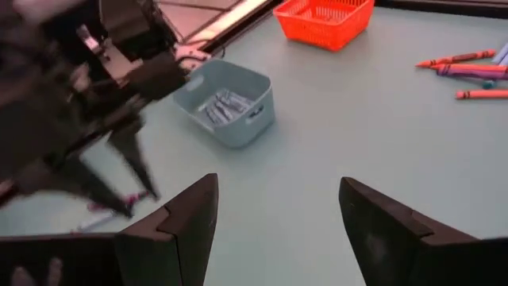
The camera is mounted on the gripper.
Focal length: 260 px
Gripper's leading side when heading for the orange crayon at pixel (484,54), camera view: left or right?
Right.
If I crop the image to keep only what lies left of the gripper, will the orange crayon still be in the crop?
No.
